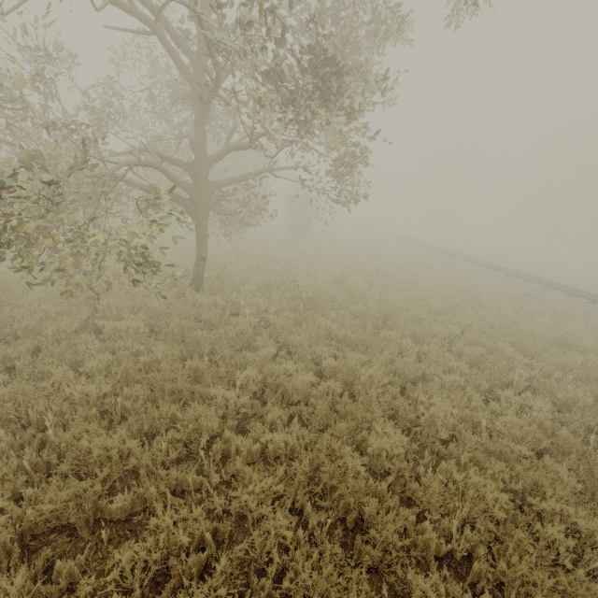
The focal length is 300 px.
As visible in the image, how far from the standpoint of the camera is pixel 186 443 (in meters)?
4.50

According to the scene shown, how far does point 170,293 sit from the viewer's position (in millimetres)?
9266

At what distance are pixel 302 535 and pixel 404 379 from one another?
428 centimetres

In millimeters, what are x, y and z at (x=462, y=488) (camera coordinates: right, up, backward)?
(2163, -2510, -3967)

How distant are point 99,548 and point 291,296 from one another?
24.9ft

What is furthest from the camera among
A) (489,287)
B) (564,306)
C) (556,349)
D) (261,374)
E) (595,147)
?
(595,147)

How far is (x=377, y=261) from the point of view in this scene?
1845 centimetres

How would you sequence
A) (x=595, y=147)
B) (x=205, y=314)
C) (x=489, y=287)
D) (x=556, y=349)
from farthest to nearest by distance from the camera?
(x=595, y=147) → (x=489, y=287) → (x=556, y=349) → (x=205, y=314)

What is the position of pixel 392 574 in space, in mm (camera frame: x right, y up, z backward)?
(1031, -3022, -3283)

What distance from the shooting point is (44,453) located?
367 centimetres

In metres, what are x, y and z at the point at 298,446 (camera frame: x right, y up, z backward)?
(-0.01, -2.24, -4.54)

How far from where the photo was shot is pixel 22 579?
7.95ft

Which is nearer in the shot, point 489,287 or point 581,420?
point 581,420

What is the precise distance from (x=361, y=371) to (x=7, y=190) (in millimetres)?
6415

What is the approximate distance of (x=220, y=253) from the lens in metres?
14.4

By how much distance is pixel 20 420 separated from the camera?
4297 mm

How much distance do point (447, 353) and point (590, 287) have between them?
19873 millimetres

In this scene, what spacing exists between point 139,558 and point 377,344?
5.94 metres

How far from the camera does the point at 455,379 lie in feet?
22.0

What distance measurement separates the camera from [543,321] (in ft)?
36.9

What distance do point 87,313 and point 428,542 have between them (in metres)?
7.79

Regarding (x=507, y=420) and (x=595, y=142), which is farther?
(x=595, y=142)
